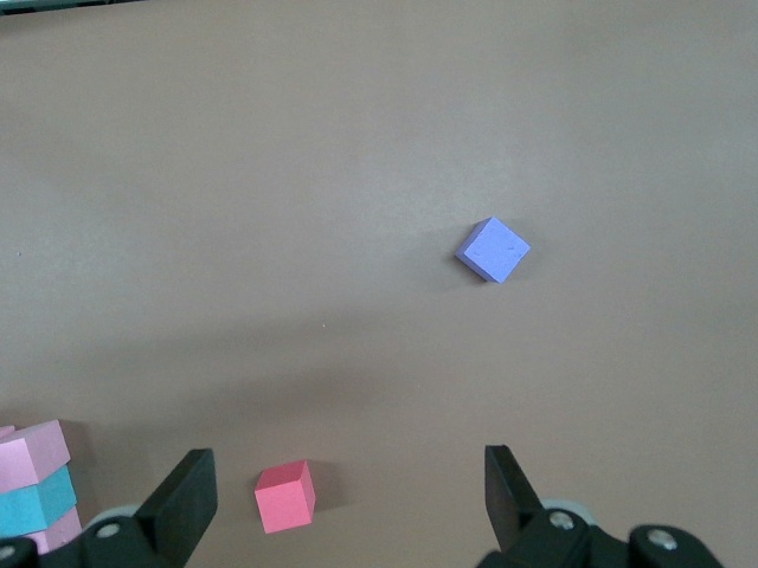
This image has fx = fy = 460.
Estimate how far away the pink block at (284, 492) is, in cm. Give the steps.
Physical span ≈ 7.9 cm
Edges: (278, 466), (293, 527)
Span in pixels = √((293 - 278)² + (527 - 466)²) = 63 px
Distance = focal length × physical span / span in pixels = 460 × 7.9 / 63 = 57.7 cm
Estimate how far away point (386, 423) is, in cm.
63.0
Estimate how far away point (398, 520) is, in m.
0.639
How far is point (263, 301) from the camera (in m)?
0.616
